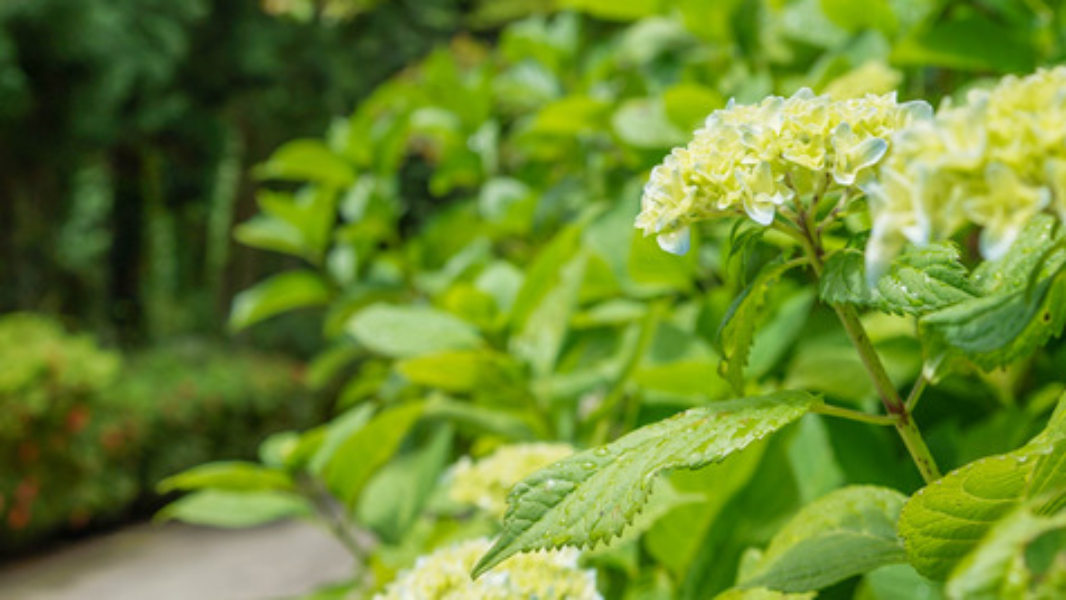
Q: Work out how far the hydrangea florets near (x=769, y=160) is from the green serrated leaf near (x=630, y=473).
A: 12.3 centimetres
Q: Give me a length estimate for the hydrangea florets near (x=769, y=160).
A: 11.4 centimetres
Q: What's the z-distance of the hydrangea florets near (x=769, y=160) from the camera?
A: 45.3 centimetres
